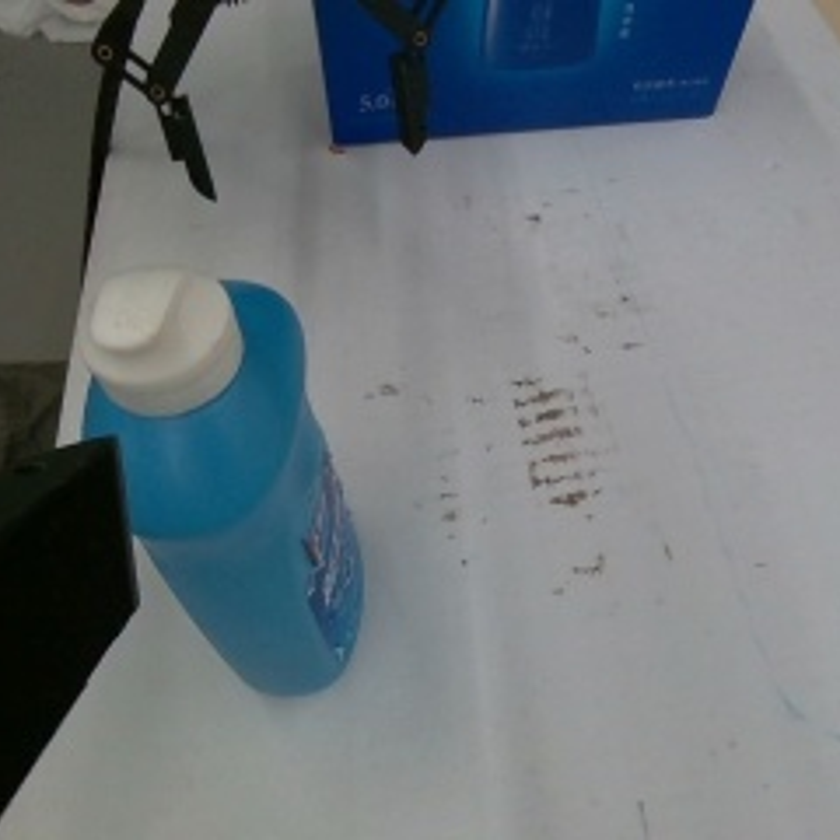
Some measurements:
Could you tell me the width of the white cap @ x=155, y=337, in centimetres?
About 3 cm.

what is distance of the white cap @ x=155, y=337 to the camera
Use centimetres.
About 15 cm.

